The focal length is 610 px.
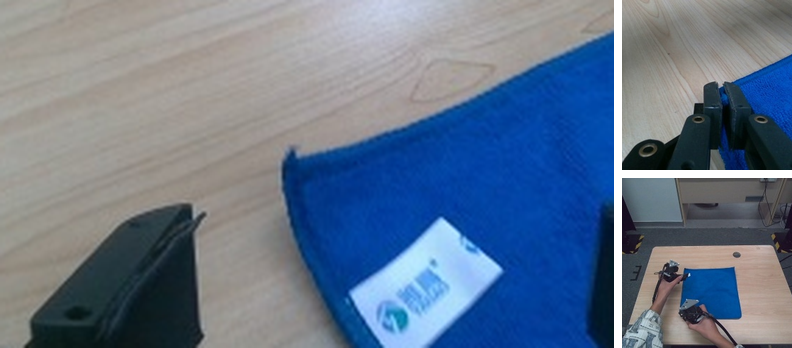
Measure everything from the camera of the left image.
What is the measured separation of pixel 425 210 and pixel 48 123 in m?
0.11

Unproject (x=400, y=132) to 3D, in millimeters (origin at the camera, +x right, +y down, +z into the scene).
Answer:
(27, -12, 175)

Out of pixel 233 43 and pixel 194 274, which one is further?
pixel 233 43

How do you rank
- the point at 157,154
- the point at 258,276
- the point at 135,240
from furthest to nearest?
the point at 157,154
the point at 258,276
the point at 135,240

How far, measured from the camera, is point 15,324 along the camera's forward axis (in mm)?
144

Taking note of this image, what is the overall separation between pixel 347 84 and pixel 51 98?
0.09 meters

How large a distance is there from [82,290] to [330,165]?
0.10 m

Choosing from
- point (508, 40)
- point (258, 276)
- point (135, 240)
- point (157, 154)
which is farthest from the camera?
point (508, 40)

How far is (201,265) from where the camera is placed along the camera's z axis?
0.500 ft

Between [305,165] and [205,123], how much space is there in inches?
1.34

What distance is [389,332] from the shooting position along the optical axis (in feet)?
0.46

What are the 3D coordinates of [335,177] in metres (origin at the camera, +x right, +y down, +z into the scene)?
(0.008, 0.001, 0.167)

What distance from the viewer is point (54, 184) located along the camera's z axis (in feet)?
0.55

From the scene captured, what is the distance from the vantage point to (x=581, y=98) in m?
0.18

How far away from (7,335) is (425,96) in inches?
5.14

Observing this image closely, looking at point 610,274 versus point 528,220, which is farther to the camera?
point 528,220

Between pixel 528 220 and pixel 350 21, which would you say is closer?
pixel 528 220

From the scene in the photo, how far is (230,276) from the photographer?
5.91 inches

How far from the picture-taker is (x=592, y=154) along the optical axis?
0.17m

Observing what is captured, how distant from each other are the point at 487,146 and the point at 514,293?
0.149 feet

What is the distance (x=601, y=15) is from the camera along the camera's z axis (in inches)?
8.15

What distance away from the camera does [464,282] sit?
14.7 centimetres

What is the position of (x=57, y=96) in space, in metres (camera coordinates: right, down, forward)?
(-0.075, -0.023, 0.187)
